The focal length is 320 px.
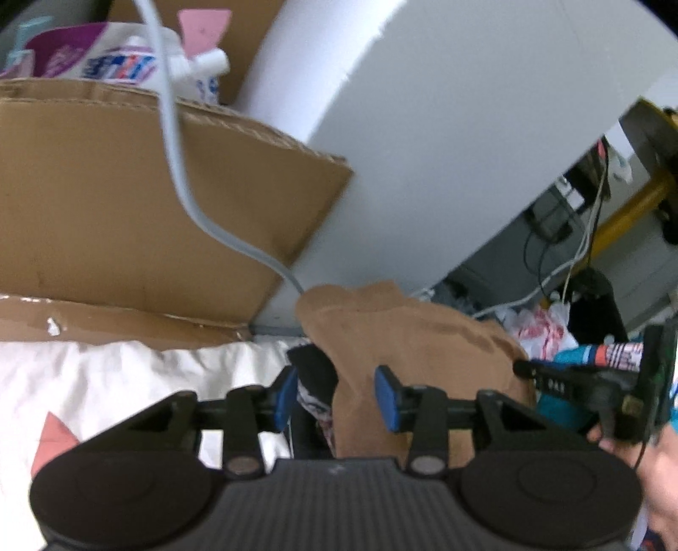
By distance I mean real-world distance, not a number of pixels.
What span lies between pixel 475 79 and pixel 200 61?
7.54 inches

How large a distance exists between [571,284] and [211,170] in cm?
109.8

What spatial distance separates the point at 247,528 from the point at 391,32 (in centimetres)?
21.8

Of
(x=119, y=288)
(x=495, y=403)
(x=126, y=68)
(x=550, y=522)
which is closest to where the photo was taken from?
(x=550, y=522)

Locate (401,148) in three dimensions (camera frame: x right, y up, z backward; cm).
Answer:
(4.7, 10.7, -20.6)

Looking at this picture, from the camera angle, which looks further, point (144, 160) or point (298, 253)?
point (298, 253)

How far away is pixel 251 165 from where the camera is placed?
158 mm

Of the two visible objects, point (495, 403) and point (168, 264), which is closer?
point (495, 403)

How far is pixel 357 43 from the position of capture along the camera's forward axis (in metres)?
0.143

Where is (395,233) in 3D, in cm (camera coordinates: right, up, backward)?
(5.5, 6.0, -29.0)

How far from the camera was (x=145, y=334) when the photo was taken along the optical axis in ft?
0.825

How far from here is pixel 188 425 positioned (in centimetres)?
7.5

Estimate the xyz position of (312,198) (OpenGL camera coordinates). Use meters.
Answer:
(-0.016, 0.063, -0.195)

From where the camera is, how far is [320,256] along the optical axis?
11.45 inches

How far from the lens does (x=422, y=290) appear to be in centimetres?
39.3

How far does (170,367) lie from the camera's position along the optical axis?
0.778ft

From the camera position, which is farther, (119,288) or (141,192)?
(119,288)

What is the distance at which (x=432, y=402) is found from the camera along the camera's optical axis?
92 mm

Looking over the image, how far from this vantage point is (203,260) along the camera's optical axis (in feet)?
0.780

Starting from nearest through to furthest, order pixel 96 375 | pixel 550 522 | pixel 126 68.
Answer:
pixel 550 522, pixel 126 68, pixel 96 375

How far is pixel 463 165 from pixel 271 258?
17.0 cm

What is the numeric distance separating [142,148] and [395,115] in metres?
0.159

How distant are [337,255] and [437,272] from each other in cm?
13.7
